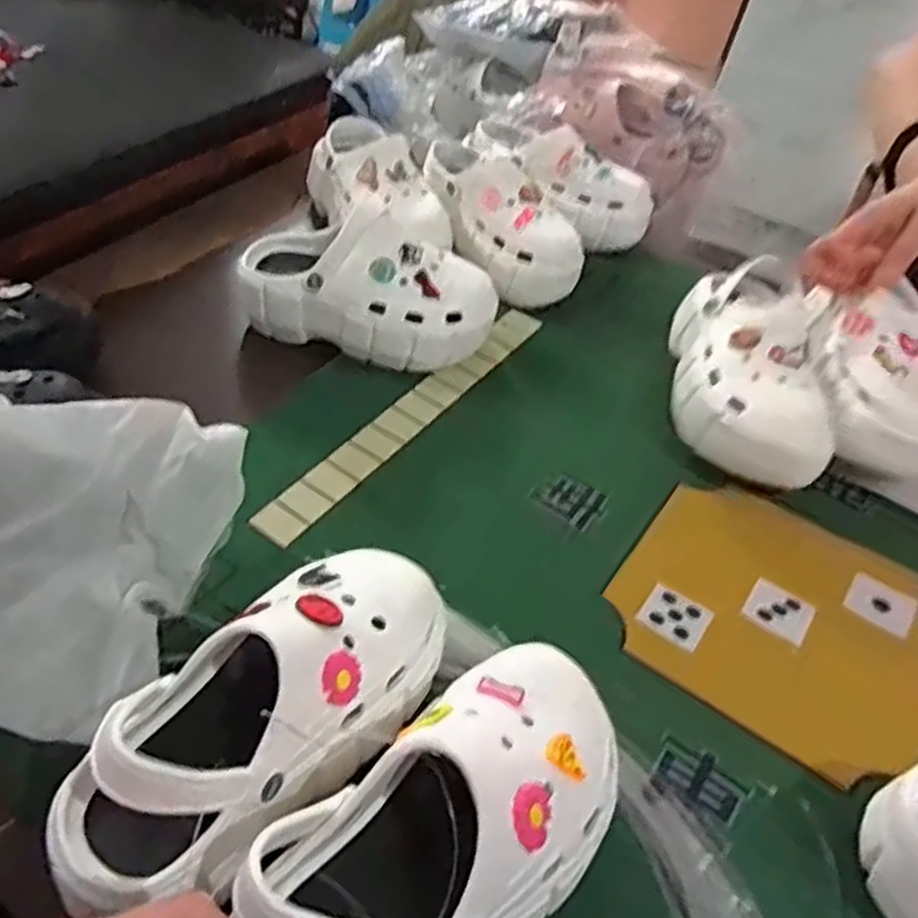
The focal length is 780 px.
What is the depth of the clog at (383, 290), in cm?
75.7
